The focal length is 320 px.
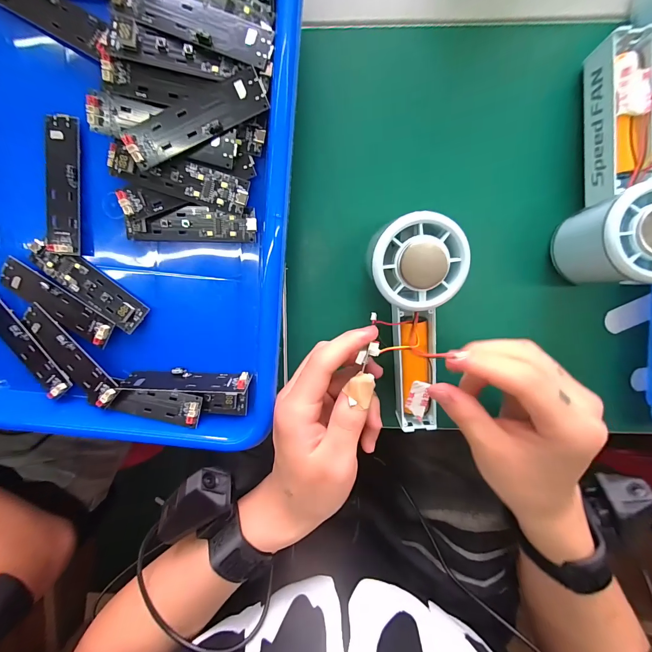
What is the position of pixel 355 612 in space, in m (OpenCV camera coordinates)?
(0.023, 0.226, 0.254)

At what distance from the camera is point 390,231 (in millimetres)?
191

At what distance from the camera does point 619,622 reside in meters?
0.245

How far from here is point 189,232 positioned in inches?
9.02

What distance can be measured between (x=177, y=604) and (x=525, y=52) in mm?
477

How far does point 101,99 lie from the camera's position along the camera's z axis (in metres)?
0.202

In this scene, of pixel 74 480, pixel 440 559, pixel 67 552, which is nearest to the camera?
pixel 440 559

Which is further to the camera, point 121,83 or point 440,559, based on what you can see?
point 440,559

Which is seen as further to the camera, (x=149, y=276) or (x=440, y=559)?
(x=440, y=559)

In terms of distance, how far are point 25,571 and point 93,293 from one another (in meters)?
0.302

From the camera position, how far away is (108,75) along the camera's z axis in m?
0.193

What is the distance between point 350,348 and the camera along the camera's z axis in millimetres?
203

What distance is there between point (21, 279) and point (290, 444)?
0.764ft

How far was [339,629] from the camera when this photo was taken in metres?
0.246

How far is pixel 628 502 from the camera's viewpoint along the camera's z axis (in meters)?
0.227

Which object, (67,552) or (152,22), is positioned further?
(67,552)

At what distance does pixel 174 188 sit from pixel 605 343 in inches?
13.51

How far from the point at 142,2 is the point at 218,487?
308 millimetres

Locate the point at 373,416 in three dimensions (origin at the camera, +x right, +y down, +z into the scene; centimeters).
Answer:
(3.4, 6.4, 23.0)

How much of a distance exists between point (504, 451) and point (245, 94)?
266 mm

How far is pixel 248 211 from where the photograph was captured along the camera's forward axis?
22.5cm

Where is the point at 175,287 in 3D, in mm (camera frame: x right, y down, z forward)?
(-112, -29, 240)

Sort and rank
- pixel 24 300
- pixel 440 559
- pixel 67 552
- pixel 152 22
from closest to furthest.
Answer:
pixel 152 22, pixel 24 300, pixel 440 559, pixel 67 552
